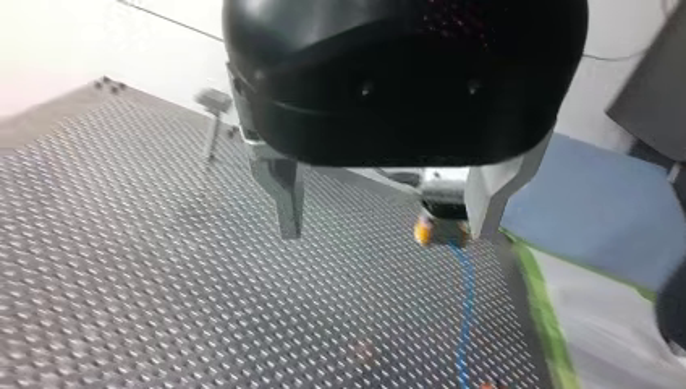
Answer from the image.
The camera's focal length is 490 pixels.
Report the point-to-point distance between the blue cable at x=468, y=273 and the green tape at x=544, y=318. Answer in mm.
About 128 mm, straight-line.
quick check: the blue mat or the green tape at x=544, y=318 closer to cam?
I'd say the green tape.
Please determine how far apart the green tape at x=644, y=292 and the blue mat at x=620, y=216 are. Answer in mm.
About 244 mm, straight-line.
